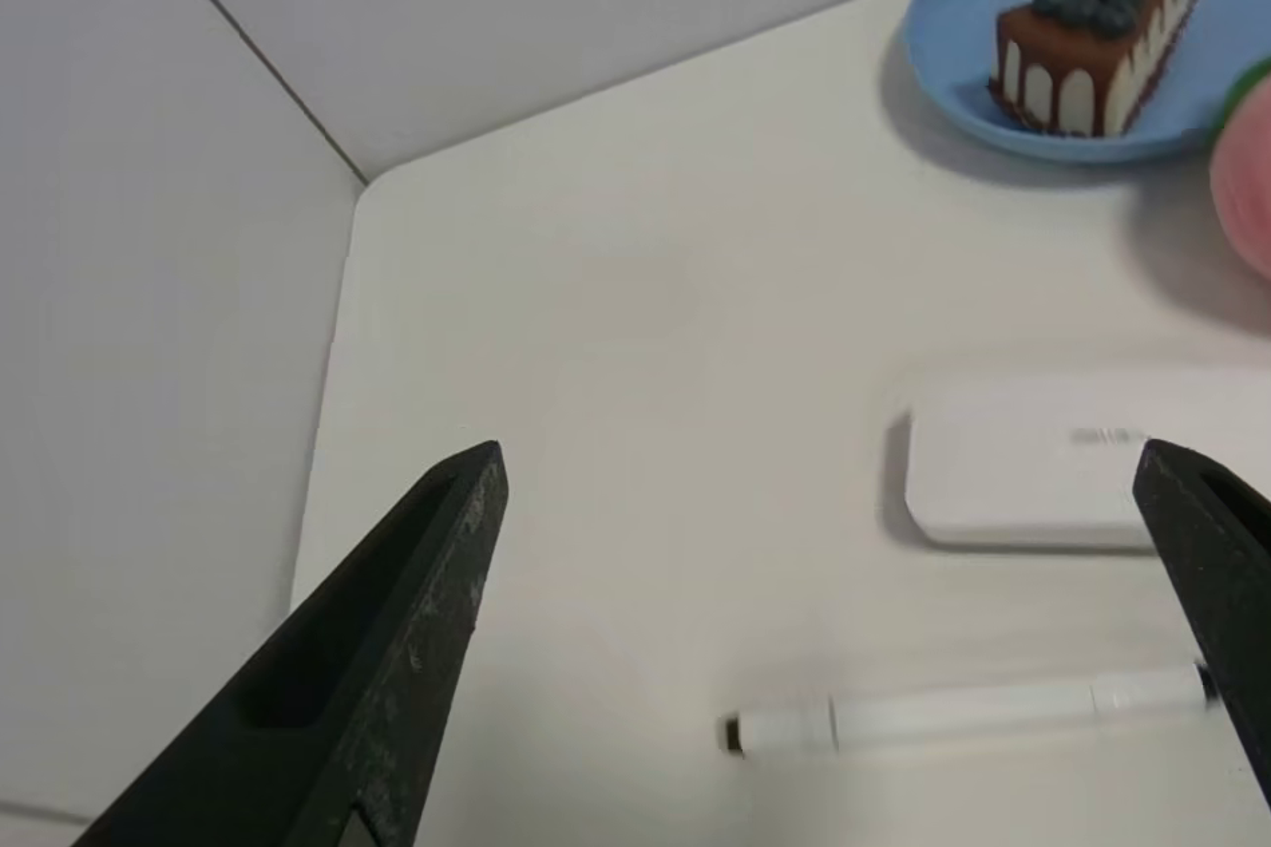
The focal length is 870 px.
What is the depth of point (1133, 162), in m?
0.366
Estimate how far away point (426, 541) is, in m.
0.096
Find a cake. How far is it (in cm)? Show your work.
Position in the image: (1083, 48)
Edges: (994, 68), (1163, 68)
Apparent span = 1163 − 994 = 169 px
Physical span ≈ 6.9 cm
Distance from the camera = focal length × physical span / apparent span = 870 × 6.9 / 169 = 35.5 cm
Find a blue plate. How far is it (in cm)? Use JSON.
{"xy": [941, 44], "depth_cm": 42.5}
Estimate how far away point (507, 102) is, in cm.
51.2
